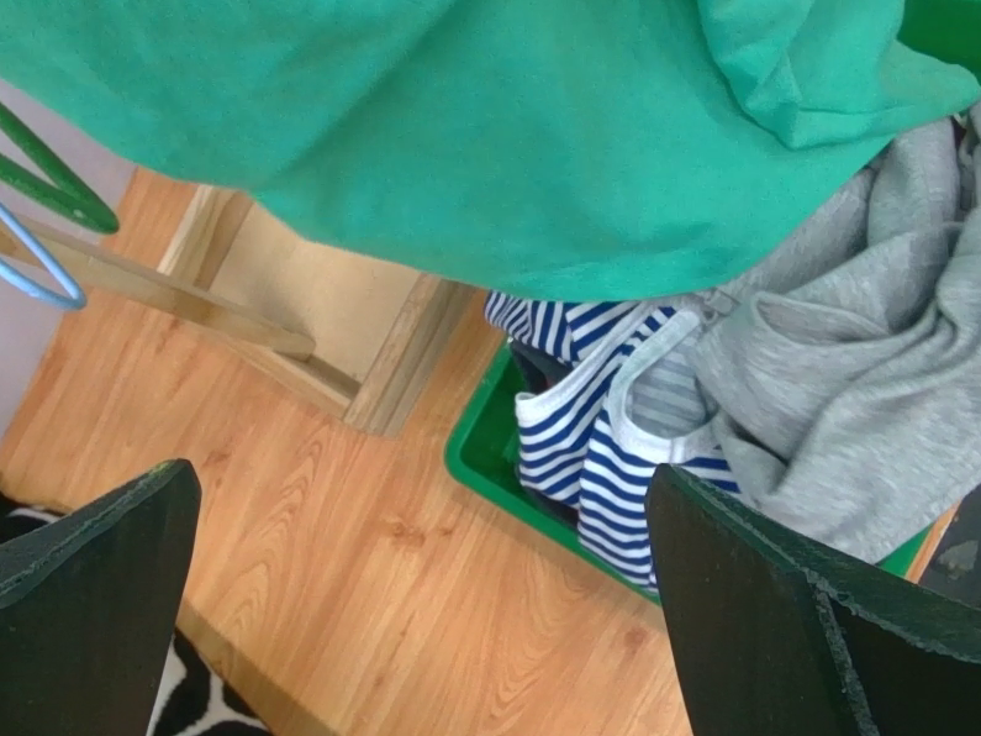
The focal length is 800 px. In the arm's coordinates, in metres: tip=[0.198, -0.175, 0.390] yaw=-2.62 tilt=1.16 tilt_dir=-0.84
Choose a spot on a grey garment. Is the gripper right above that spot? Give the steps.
Grey garment: at (889, 361)
Where the gripper would land: (703, 547)
Error right in the image ≈ 0.097 m
Error up in the image ≈ 0.065 m
Image right, in the arm's axes = (cos(yaw), sin(yaw)) = (cos(-2.62), sin(-2.62)) = (-0.867, -0.498)
Image up, in the arm's axes = (-sin(yaw), cos(yaw)) = (0.498, -0.867)
Move = error right × image right + error up × image up = 0.097 × (-0.867, -0.498) + 0.065 × (0.498, -0.867) = (-0.052, -0.105) m
Goal = tip + move = (0.198, -0.175) + (-0.052, -0.105) = (0.146, -0.280) m
Length of the move = √((-0.052)² + (-0.105)²) = 0.117 m
Lined up (within 0.02 m)? 0.117 ≥ 0.02, so no
